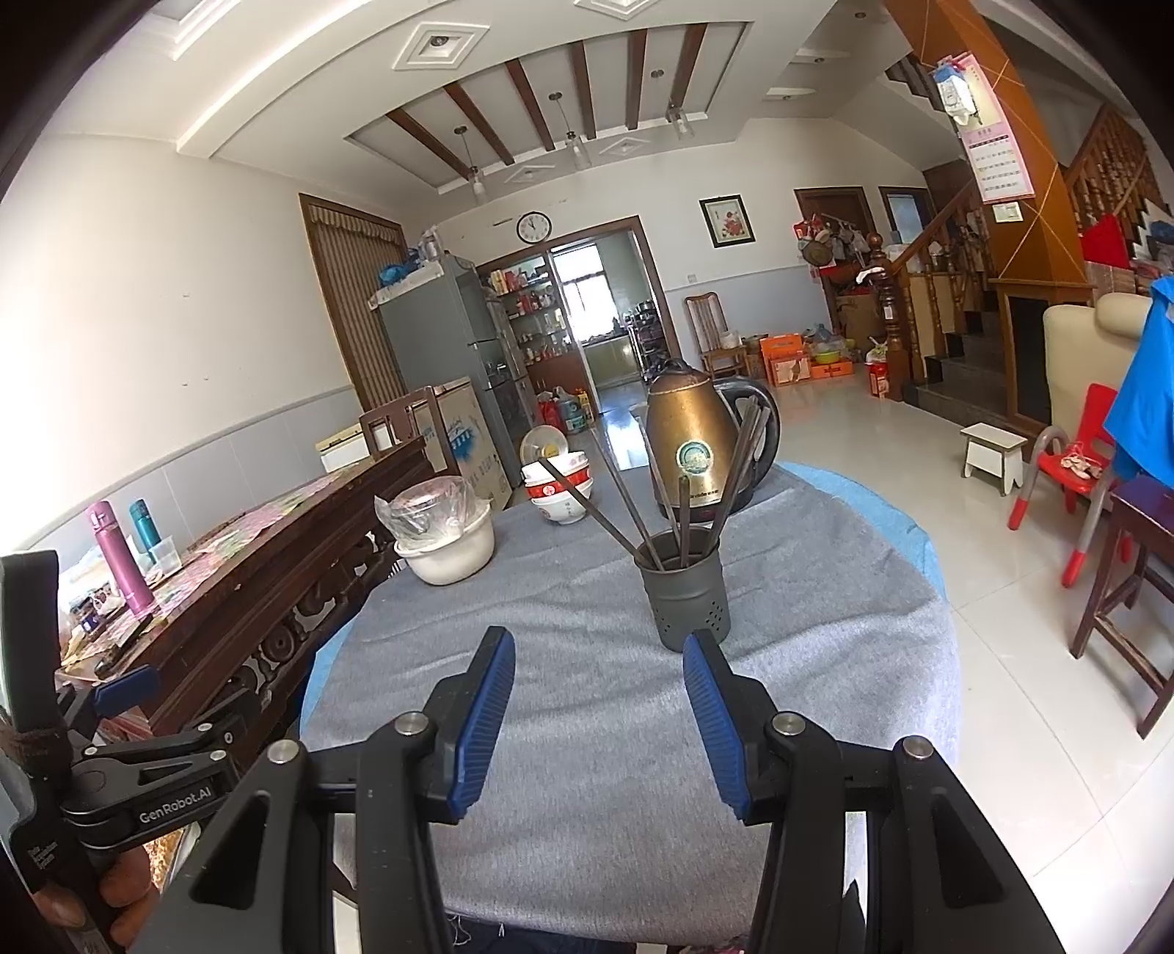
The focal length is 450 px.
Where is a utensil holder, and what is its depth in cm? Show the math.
Position in the image: (687, 601)
Endpoints: (648, 597), (723, 580)
Apparent size = sqrt((723 - 648)**2 + (597 - 580)**2) = 77 px
Physical size ~ 7.0 cm
Depth = focal length * physical size / apparent size = 450 * 7.0 / 77 = 40.9 cm
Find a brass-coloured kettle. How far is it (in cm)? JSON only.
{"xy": [690, 422], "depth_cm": 60.8}
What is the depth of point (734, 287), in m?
4.15
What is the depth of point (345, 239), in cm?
240.4
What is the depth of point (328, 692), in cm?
50.2
